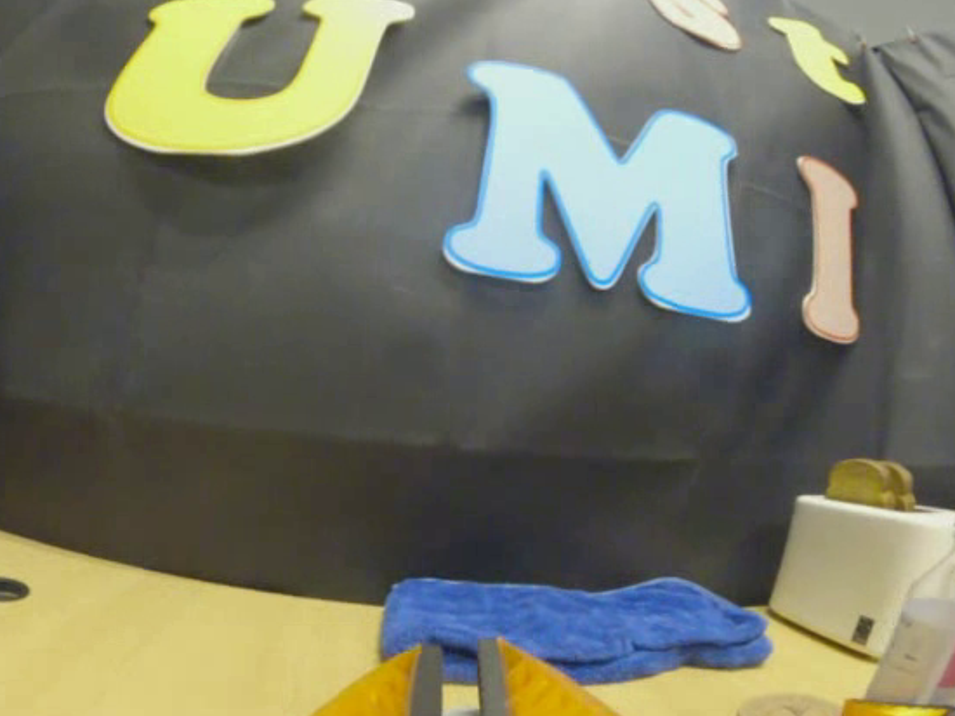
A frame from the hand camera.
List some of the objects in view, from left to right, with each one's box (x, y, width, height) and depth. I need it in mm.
blue towel: [382, 579, 389, 106]; 446 mm
blue letter M: [445, 61, 305, 261]; 565 mm

